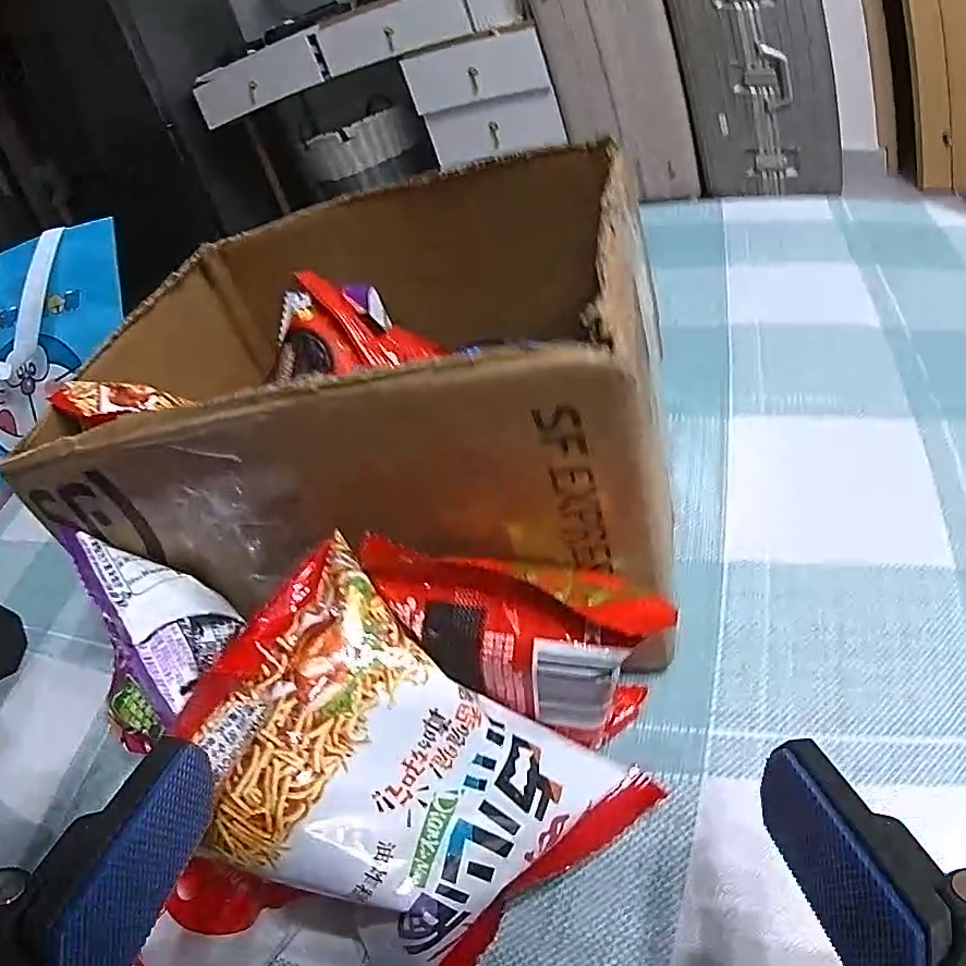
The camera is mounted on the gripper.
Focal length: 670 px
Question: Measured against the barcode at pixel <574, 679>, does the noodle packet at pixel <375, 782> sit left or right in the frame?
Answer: Left

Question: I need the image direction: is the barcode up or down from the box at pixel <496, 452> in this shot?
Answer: Down

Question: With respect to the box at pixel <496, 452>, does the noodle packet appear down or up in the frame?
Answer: Down

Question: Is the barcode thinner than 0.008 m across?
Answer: No

